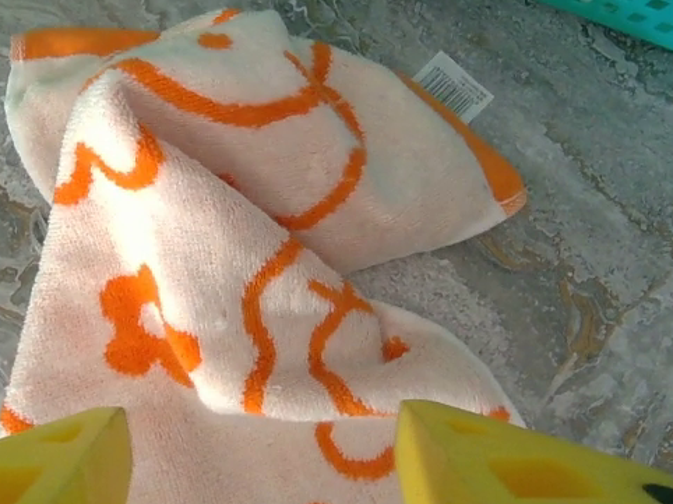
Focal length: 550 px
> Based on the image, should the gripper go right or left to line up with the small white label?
Right.
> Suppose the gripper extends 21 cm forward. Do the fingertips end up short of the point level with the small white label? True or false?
False.
